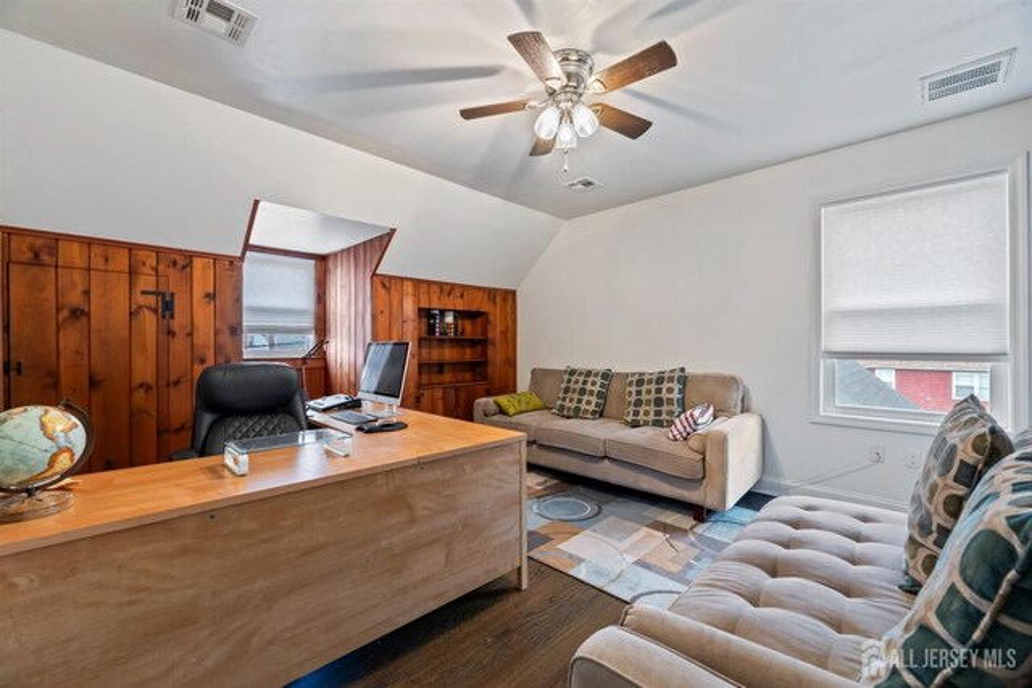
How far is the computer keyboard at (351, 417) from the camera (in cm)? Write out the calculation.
Edges: (331, 414), (376, 420)
True size ~ 26.9 cm
Size in pixels = sqrt((376 - 331)**2 + (420 - 414)**2) = 45 px
Focal length ~ 420 px
Depth = focal length * true size / size in pixels = 420 * 26.9 / 45 = 251.1 cm
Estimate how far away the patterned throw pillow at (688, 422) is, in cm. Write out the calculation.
Edges: (667, 436), (714, 406)
True size ~ 40.2 cm
Size in pixels = sqrt((714 - 667)**2 + (436 - 406)**2) = 56 px
Depth = focal length * true size / size in pixels = 420 * 40.2 / 56 = 301.5 cm
